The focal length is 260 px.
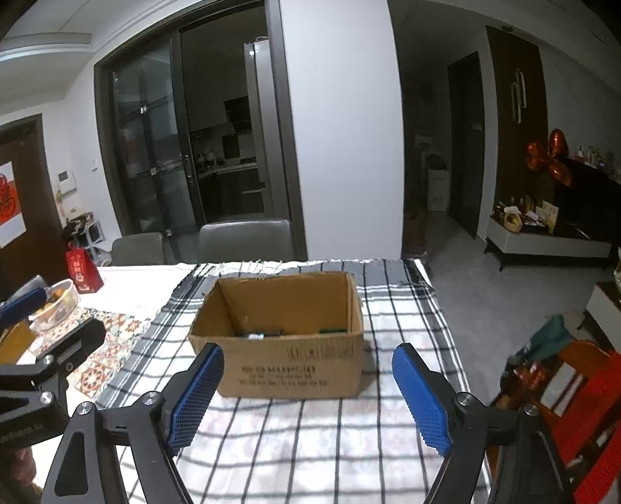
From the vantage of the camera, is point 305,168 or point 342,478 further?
point 305,168

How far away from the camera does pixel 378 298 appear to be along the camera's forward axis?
1.911 ft

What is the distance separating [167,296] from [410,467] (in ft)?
2.399

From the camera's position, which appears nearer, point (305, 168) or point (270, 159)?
point (305, 168)

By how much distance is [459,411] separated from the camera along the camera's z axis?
0.067 m

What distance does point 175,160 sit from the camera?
1.563m

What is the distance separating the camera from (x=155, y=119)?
55.97 inches

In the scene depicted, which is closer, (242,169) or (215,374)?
(215,374)

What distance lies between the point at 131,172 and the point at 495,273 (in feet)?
10.316

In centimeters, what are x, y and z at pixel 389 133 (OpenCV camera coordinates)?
(42.2, -64.5, 124.3)

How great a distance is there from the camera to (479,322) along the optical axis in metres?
1.352

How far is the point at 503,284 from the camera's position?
166.6 centimetres

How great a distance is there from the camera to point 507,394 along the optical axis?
0.350 metres

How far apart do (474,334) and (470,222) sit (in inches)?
68.85

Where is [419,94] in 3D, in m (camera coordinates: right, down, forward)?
(1.519, -2.247, 2.905)

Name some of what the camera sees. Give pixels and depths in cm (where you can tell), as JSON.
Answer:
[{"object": "red gift bag", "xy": [84, 272]}, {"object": "black-and-white checked cloth", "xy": [305, 446], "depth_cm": 28.6}, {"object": "open cardboard box", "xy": [284, 362], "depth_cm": 31.1}]

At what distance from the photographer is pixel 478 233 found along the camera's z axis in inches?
93.19

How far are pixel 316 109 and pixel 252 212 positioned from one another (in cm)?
252.2
